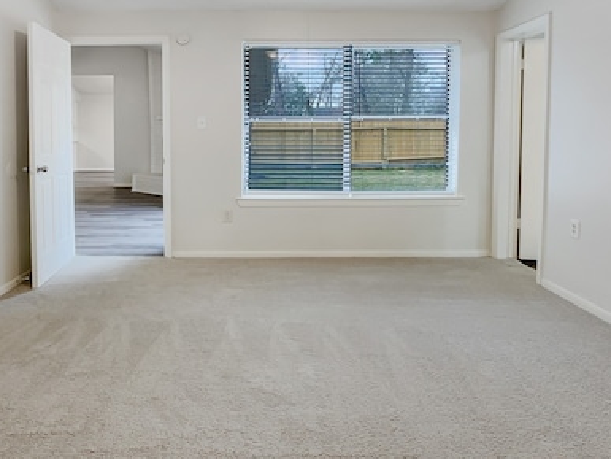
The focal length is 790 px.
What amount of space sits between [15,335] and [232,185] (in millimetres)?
3049

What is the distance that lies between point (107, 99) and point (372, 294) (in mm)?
13059

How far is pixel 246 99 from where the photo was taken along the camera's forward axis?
7.03m

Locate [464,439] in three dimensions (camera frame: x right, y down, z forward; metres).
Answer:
(0.55, 0.73, 2.75)

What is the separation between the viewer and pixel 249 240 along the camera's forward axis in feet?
23.0

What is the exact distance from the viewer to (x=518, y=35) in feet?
21.3

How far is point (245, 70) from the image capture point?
6.94 meters

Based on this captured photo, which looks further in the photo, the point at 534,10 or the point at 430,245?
the point at 430,245

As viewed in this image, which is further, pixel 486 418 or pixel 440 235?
pixel 440 235

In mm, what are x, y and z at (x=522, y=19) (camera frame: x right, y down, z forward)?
(1660, -1598, 6200)

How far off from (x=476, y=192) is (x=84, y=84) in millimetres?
11173

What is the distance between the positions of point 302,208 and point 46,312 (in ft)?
9.24

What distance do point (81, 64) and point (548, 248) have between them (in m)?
10.1

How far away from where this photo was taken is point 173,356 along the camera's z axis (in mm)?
3796

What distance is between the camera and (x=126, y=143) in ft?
45.1

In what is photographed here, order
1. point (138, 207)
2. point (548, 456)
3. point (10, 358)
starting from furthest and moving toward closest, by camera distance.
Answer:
point (138, 207)
point (10, 358)
point (548, 456)

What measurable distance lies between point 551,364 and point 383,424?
3.90 feet

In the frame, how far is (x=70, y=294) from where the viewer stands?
5.30 m

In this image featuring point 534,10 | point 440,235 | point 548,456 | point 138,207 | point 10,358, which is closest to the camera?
point 548,456

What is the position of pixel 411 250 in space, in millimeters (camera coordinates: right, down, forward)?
(942, 186, 7057)

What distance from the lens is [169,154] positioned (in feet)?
22.4

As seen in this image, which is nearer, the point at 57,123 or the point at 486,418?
the point at 486,418

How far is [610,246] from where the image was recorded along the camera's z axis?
15.3 feet
